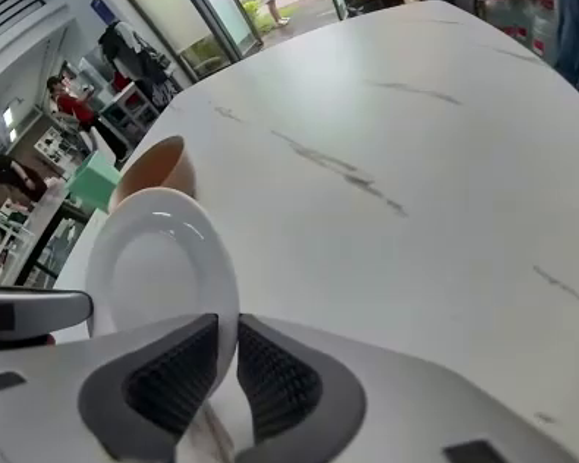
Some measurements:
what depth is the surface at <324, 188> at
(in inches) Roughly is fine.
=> I'd say 7 in.
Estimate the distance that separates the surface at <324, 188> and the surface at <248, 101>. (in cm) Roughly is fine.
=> ~22 cm
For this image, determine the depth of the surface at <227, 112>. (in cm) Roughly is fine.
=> Depth: 31 cm.
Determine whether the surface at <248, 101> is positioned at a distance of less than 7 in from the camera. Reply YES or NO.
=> NO
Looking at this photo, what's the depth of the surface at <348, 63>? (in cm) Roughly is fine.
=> I'd say 25 cm.
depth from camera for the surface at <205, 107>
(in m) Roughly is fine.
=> The camera is 0.36 m from the surface at <205, 107>.
